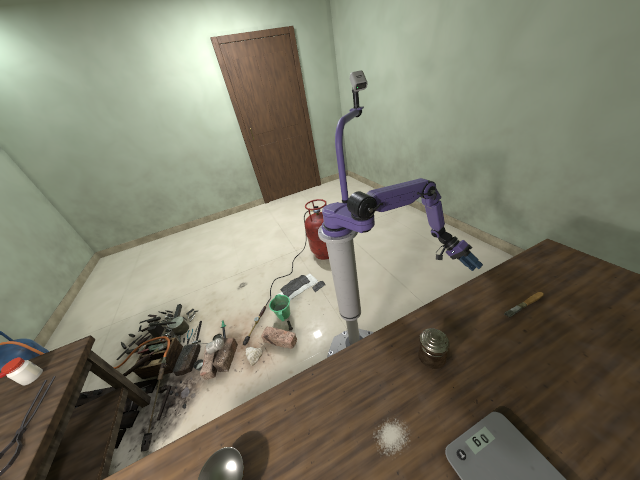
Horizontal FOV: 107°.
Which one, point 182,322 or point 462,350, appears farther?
point 182,322

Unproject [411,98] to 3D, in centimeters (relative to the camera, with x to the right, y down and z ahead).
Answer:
(91.5, -141.5, 237.3)

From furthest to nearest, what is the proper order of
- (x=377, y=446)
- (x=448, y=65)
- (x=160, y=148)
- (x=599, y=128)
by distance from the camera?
(x=160, y=148), (x=448, y=65), (x=599, y=128), (x=377, y=446)

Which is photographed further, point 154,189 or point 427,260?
point 154,189

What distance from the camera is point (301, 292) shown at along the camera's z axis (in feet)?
6.758

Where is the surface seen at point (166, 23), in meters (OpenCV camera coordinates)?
(-1.610, -2.271, 2.490)

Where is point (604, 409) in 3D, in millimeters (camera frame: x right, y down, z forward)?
(643, 383, 536)

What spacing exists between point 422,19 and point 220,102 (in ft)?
7.668

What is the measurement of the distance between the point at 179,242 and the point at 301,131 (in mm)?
2335

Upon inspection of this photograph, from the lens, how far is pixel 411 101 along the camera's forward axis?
2.387 meters

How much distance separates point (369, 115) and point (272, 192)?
1781mm

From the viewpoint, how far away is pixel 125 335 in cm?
200.9

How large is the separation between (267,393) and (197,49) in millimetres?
3492

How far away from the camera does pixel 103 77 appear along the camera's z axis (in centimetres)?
248.5

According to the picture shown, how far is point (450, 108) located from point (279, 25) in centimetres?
233.3

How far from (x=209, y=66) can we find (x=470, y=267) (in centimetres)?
339.4

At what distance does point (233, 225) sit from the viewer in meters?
3.363

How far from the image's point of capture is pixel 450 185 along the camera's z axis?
2.327 m

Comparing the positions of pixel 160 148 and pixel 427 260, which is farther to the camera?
pixel 160 148

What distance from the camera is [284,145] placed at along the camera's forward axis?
138.45 inches

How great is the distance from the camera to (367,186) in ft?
12.075

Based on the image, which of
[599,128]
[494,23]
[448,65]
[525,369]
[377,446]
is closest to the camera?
[377,446]

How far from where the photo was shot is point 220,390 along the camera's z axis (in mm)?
1496
